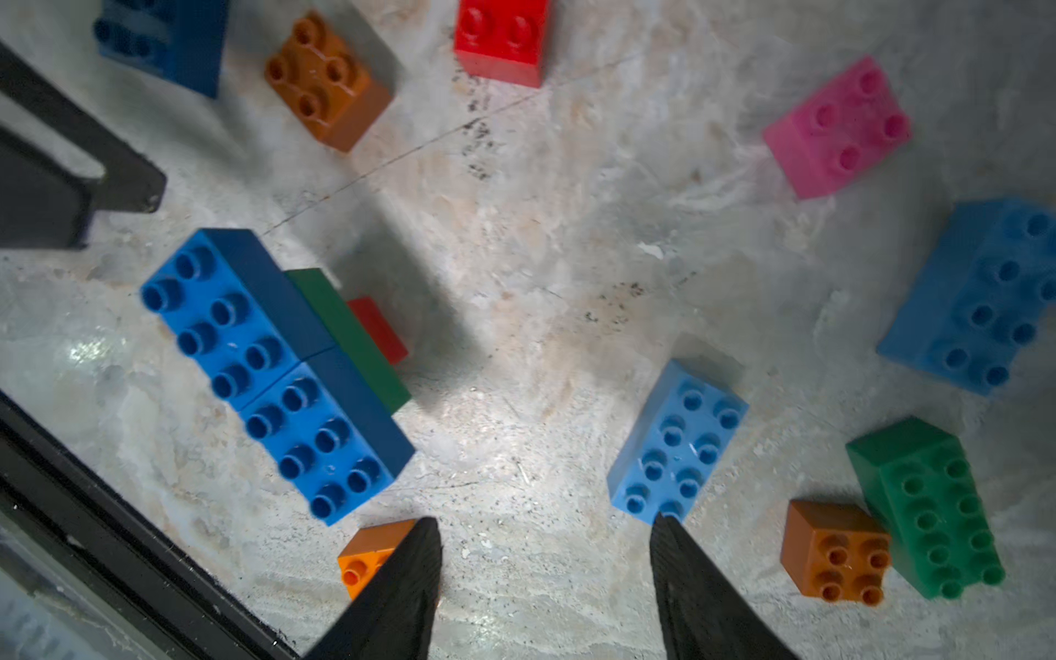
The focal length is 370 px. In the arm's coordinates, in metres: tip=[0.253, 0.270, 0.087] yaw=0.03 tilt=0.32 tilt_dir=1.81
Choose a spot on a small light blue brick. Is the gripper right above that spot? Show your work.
Small light blue brick: pixel (691, 416)
Where the gripper would land: (548, 411)
Gap right in the image: about 0.059 m
Gap up in the image: about 0.007 m
Image right, in the arm's axes = (cos(yaw), sin(yaw)) = (cos(0.03), sin(0.03)) = (1.000, 0.030)
Image up, in the arm's axes = (-sin(yaw), cos(yaw)) = (-0.030, 1.000)
Move = gap right * image right + gap up * image up = 0.059 * (1.000, 0.030) + 0.007 * (-0.030, 1.000) = (0.059, 0.009) m
Goal = tip + move = (0.253, 0.270) + (0.059, 0.009) = (0.312, 0.279) m
Length of the move = sqrt(0.059^2 + 0.009^2) = 0.060 m
Lined up (within 0.02 m)? 0.060 >= 0.02, so no
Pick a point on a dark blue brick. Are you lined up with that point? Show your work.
Dark blue brick: pixel (163, 37)
Where the gripper would land: (548, 411)
Gap right in the image: about -0.151 m
Gap up in the image: about 0.146 m
Image right, in the arm's axes = (cos(yaw), sin(yaw)) = (cos(0.03), sin(0.03)) = (1.000, 0.030)
Image up, in the arm's axes = (-sin(yaw), cos(yaw)) = (-0.030, 1.000)
Move = gap right * image right + gap up * image up = -0.151 * (1.000, 0.030) + 0.146 * (-0.030, 1.000) = (-0.155, 0.141) m
Goal = tip + move = (0.253, 0.270) + (-0.155, 0.141) = (0.098, 0.411) m
Length of the move = sqrt((-0.155)^2 + 0.141^2) = 0.210 m
Lined up (within 0.02 m)? 0.210 >= 0.02, so no
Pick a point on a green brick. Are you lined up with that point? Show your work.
Green brick: pixel (911, 463)
Where the gripper would land: (548, 411)
Gap right in the image: about 0.149 m
Gap up in the image: about -0.009 m
Image right, in the arm's axes = (cos(yaw), sin(yaw)) = (cos(0.03), sin(0.03)) = (1.000, 0.030)
Image up, in the arm's axes = (-sin(yaw), cos(yaw)) = (-0.030, 1.000)
Move = gap right * image right + gap up * image up = 0.149 * (1.000, 0.030) + (-0.009) * (-0.030, 1.000) = (0.149, -0.005) m
Goal = tip + move = (0.253, 0.270) + (0.149, -0.005) = (0.402, 0.265) m
Length of the move = sqrt(0.149^2 + (-0.005)^2) = 0.149 m
Lined up (within 0.02 m)? 0.149 >= 0.02, so no
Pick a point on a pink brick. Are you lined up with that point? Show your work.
Pink brick: pixel (848, 127)
Where the gripper would land: (548, 411)
Gap right in the image: about 0.105 m
Gap up in the image: about 0.110 m
Image right, in the arm's axes = (cos(yaw), sin(yaw)) = (cos(0.03), sin(0.03)) = (1.000, 0.030)
Image up, in the arm's axes = (-sin(yaw), cos(yaw)) = (-0.030, 1.000)
Move = gap right * image right + gap up * image up = 0.105 * (1.000, 0.030) + 0.110 * (-0.030, 1.000) = (0.102, 0.113) m
Goal = tip + move = (0.253, 0.270) + (0.102, 0.113) = (0.355, 0.383) m
Length of the move = sqrt(0.102^2 + 0.113^2) = 0.152 m
Lined up (within 0.02 m)? 0.152 >= 0.02, so no
